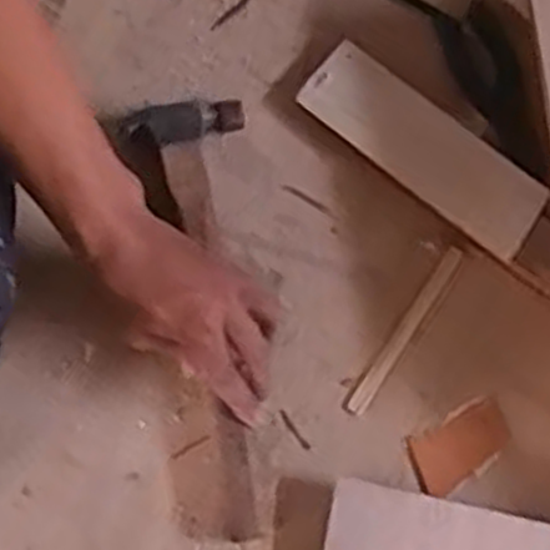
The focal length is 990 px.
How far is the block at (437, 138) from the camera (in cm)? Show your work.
Edge pixels: (317, 67), (531, 232)
Physical size ≈ 20.2 cm
Apparent size = √((531 − 317)² + (232 − 67)²) = 270 px
Depth = focal length × physical size ÷ apparent size = 990 × 20.2 ÷ 270 = 74.1 cm
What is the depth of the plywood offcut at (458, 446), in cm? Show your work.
Edge pixels: (414, 476), (506, 421)
Physical size ≈ 7.5 cm
Apparent size = √((506 − 414)² + (476 − 421)²) = 107 px
Depth = focal length × physical size ÷ apparent size = 990 × 7.5 ÷ 107 = 69.4 cm
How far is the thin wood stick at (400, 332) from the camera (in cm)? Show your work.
Edge pixels: (459, 249), (350, 413)
Physical size ≈ 14.2 cm
Apparent size = √((459 − 350)² + (413 − 249)²) = 197 px
Depth = focal length × physical size ÷ apparent size = 990 × 14.2 ÷ 197 = 71.4 cm
